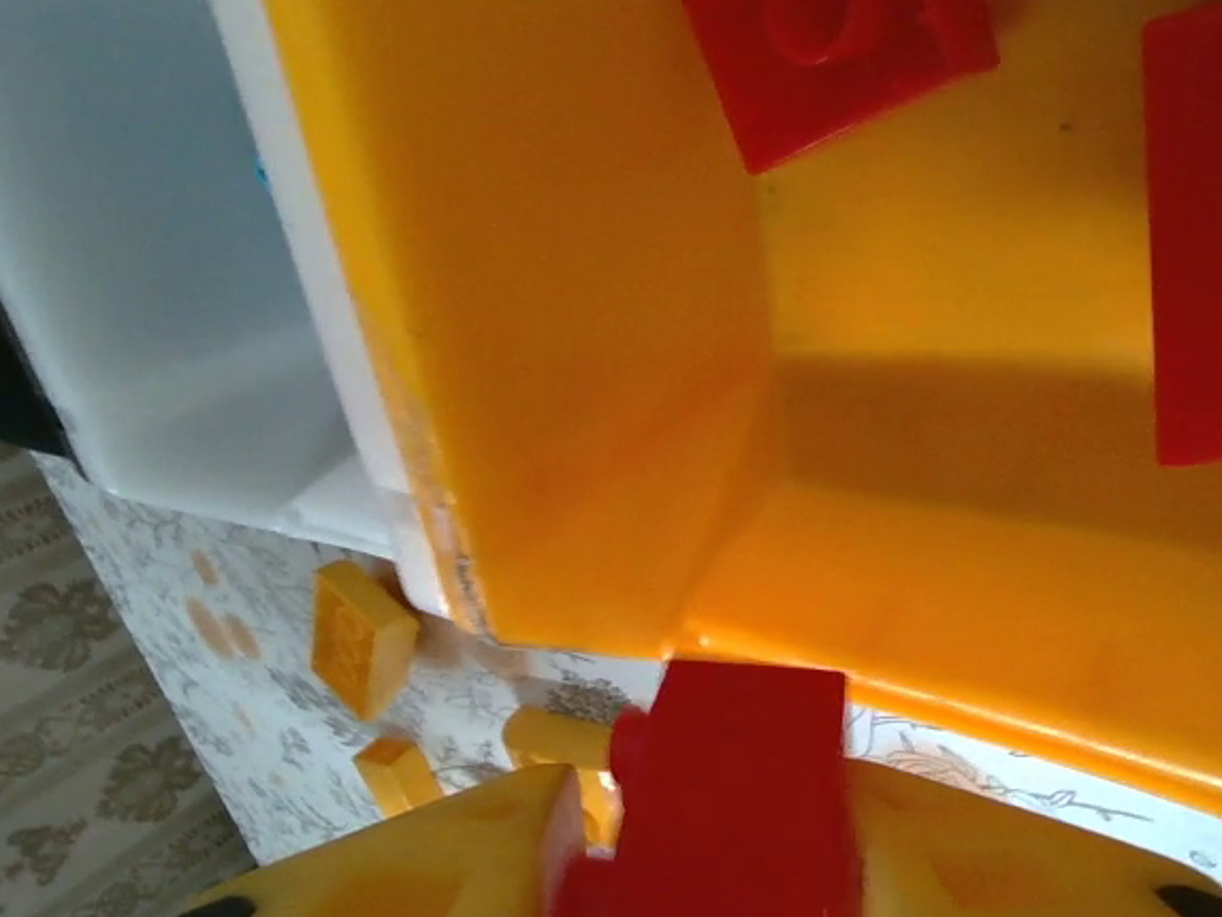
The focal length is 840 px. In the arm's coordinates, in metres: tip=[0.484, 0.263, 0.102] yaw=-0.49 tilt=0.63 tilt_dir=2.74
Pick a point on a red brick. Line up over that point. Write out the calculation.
Red brick: pixel (734, 792)
Spot straight below the gripper: (892, 576)
Offset right in the picture ≈ 0.006 m (measured in the arm's xy plane; from this camera angle, the point appears left of the landing spot)
Offset up in the picture ≈ 0.008 m (measured in the arm's xy plane; from this camera angle, the point appears below the landing spot)
Picture right, in the arm's axes = (cos(yaw), sin(yaw)) = (cos(-0.49), sin(-0.49)) = (0.882, -0.471)
Picture up, in the arm's axes = (-sin(yaw), cos(yaw)) = (0.471, 0.882)
Move = offset right * picture right + offset up * picture up = 0.006 * (0.882, -0.471) + 0.008 * (0.471, 0.882) = (0.009, 0.004) m
Target = tip + move = (0.484, 0.263) + (0.009, 0.004) = (0.493, 0.267) m
Distance to move = sqrt(0.009^2 + 0.004^2) = 0.010 m
Lined up before the move (within 0.02 m)? 0.010 < 0.02, so yes
